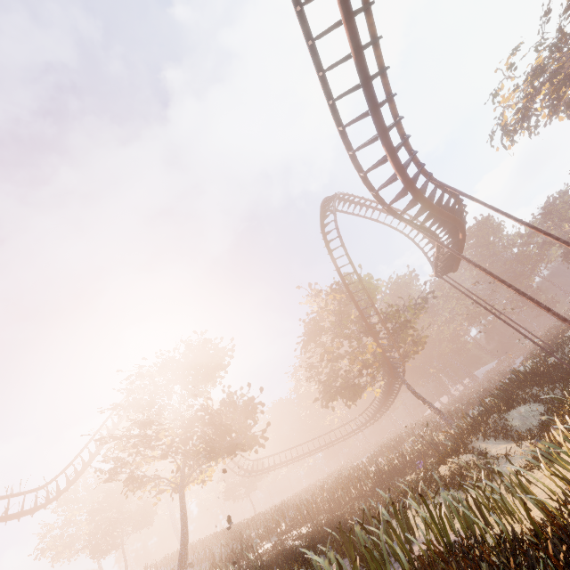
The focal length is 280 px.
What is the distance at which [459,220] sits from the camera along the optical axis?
14766 mm

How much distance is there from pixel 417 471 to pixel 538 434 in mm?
8015

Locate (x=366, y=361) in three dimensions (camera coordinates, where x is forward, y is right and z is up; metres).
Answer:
(28.12, 8.04, -7.51)

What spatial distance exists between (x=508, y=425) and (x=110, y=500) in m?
49.6

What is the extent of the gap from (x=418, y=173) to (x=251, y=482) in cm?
5207

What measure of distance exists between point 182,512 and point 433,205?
2295 centimetres

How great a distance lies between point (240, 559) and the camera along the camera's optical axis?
1816cm

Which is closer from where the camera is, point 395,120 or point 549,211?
point 395,120

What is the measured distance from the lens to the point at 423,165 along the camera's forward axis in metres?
11.9

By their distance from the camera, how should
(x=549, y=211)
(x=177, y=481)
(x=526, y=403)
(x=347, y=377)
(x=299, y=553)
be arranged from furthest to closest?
1. (x=549, y=211)
2. (x=347, y=377)
3. (x=177, y=481)
4. (x=526, y=403)
5. (x=299, y=553)

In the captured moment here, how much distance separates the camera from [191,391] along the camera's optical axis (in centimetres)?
2216

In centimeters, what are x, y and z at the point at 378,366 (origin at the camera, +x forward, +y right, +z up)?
(2878, 949, -823)

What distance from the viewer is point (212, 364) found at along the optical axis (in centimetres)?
2516

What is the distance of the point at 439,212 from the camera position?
13086 millimetres

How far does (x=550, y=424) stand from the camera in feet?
41.1

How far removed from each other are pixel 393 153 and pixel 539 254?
232 ft

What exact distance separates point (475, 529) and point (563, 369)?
17.8 m

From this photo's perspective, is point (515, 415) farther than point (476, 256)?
No

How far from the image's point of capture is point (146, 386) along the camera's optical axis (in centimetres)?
2094

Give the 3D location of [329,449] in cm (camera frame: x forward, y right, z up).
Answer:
(7869, 1242, -4537)

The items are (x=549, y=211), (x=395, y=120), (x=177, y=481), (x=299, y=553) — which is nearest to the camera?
(x=395, y=120)

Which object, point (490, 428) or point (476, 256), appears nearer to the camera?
point (490, 428)

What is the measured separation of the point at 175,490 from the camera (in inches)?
858
